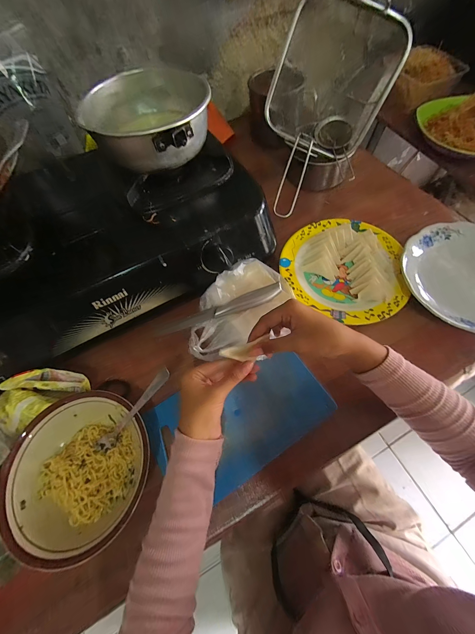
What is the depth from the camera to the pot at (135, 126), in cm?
39.8
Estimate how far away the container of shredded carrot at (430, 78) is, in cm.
63.2
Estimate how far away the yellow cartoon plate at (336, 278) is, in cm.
44.0
